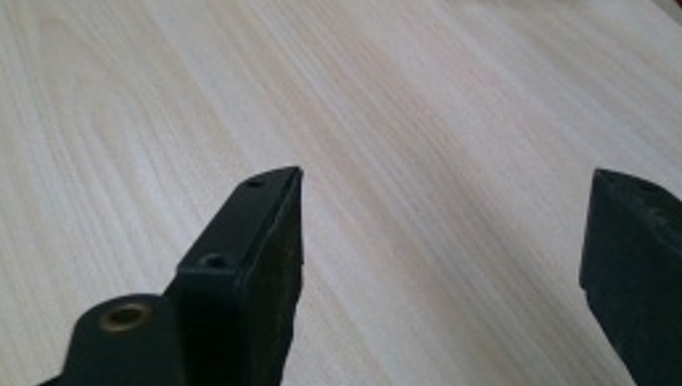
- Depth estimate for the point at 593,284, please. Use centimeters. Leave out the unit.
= 9.7
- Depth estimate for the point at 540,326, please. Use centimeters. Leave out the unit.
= 15.5
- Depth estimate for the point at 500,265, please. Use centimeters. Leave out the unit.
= 16.3
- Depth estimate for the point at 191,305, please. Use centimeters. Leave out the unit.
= 7.1
